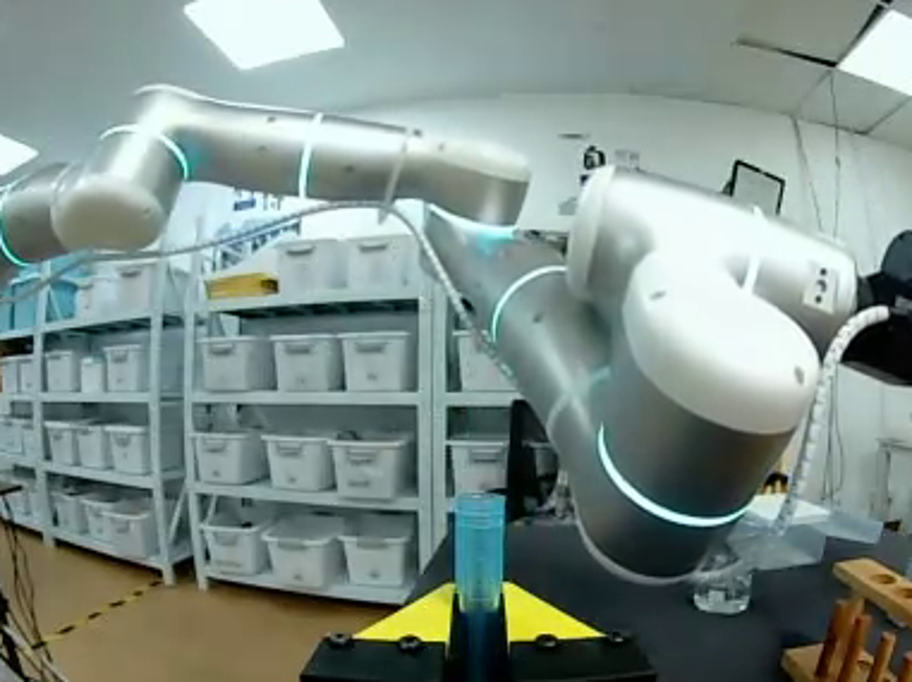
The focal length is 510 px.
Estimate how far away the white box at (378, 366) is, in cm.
201.4
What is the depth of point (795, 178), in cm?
221.9
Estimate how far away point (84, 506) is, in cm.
218.4
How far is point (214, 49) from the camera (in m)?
1.774
